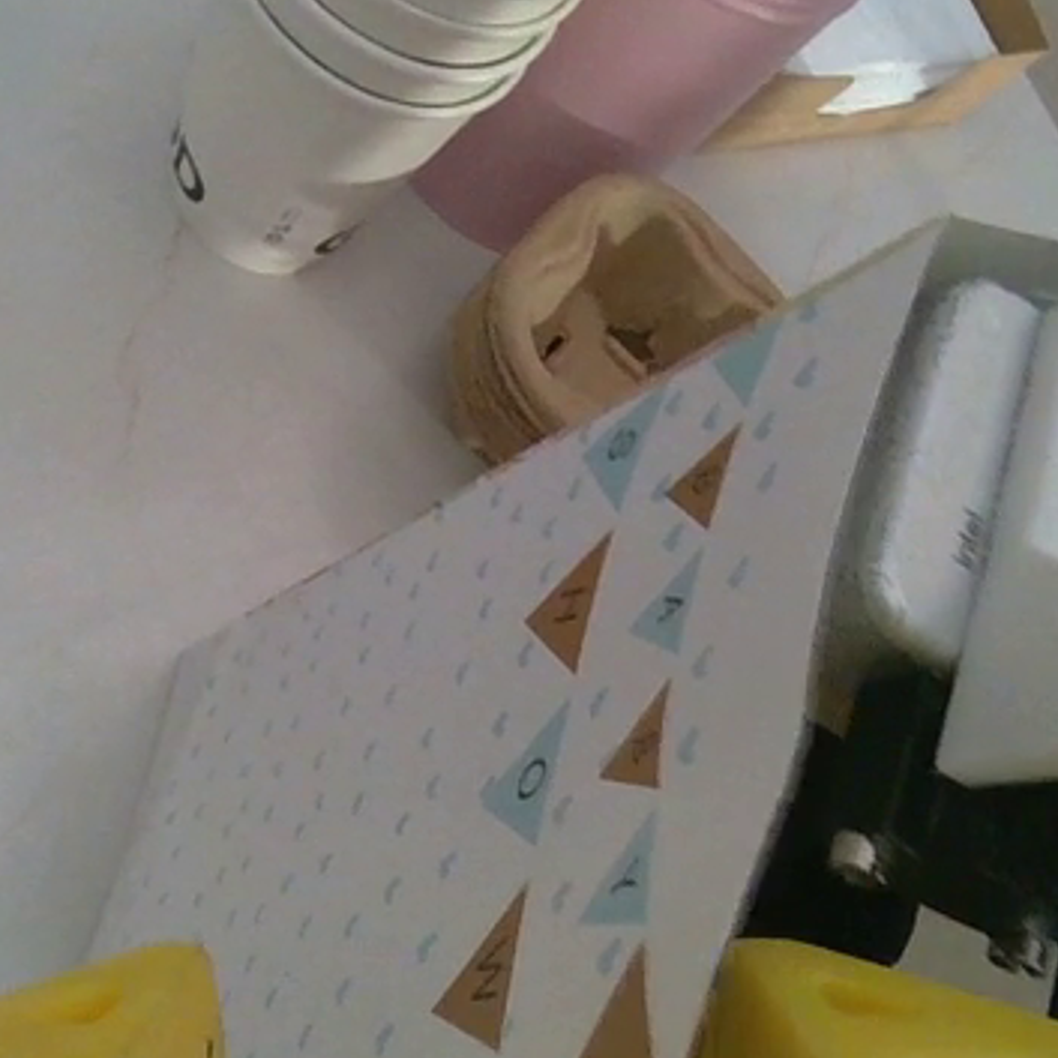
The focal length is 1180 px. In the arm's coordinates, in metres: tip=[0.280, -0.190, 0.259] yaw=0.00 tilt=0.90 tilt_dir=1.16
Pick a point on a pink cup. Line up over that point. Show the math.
Pink cup: pixel (702, 10)
Where the gripper would land: (37, 1002)
Error right in the picture ≈ 0.130 m
Error up in the picture ≈ 0.259 m
Picture right, in the arm's axes = (cos(yaw), sin(yaw)) = (cos(0.00), sin(0.00)) = (1.000, 0.000)
Picture up, in the arm's axes = (-sin(yaw), cos(yaw)) = (0.000, 1.000)
Move = error right × picture right + error up × picture up = 0.130 × (1.000, 0.000) + 0.259 × (0.000, 1.000) = (0.130, 0.259) m
New position = tip + move = (0.280, -0.190) + (0.130, 0.259) = (0.410, 0.069) m
Distance to move = √(0.130² + 0.259²) = 0.290 m
Lined up before moving (within 0.02 m)? 0.290 ≥ 0.02, so no
